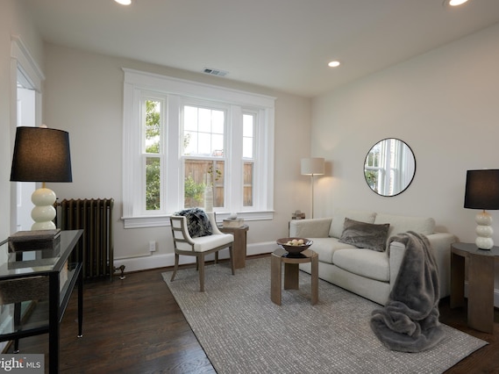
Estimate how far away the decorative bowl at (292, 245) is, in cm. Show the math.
Opposite edges: (276, 242), (312, 242)
Physical size ≈ 35.5 cm
Size in pixels = 312 - 276 = 36 px
Focal length ≈ 270 px
Distance from the camera = focal length × physical size / size in pixels = 270 × 35.5 / 36 = 266.2 cm
